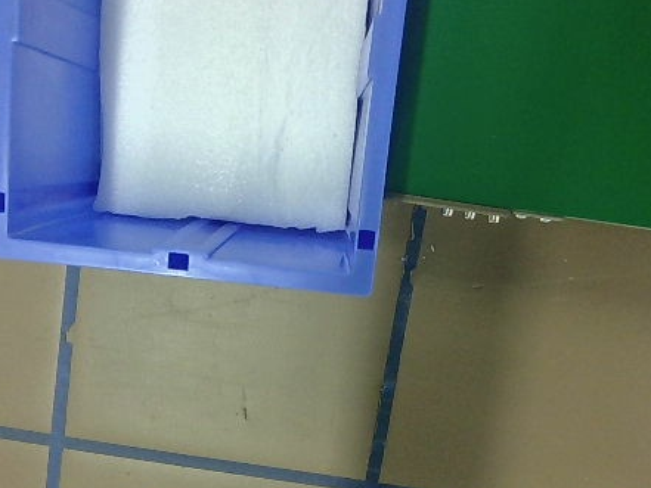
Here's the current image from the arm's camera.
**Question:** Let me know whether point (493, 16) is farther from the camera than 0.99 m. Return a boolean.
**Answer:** False

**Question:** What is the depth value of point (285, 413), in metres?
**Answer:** 0.503

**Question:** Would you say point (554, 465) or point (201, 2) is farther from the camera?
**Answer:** point (554, 465)

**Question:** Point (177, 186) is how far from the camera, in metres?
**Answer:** 0.448

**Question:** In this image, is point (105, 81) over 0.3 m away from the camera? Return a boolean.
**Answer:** True

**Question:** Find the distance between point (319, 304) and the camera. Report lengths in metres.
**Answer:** 0.493

